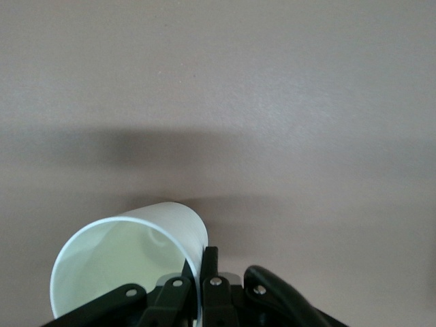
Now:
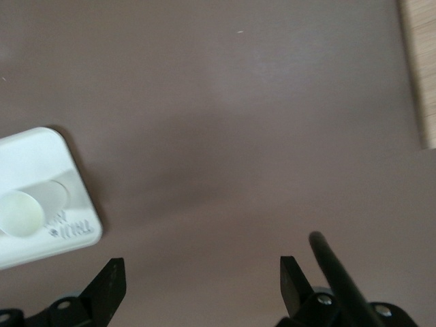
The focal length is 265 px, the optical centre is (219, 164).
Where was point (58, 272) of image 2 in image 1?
out of view
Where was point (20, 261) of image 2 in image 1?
out of view
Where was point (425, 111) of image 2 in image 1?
out of view
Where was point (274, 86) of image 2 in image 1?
[220, 89]
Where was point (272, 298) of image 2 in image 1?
out of view
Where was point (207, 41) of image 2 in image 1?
out of view
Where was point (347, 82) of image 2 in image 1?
[354, 138]
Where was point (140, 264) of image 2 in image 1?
out of view
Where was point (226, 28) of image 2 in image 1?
out of view
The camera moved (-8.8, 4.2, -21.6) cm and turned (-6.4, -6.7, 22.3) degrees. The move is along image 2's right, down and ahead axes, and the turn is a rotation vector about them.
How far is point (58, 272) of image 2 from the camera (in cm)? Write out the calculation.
In image 1: out of view, so can't triangulate
Depth ≈ 50.5 cm
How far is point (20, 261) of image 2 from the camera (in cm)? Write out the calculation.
In image 1: out of view, so can't triangulate
Depth ≈ 49.8 cm
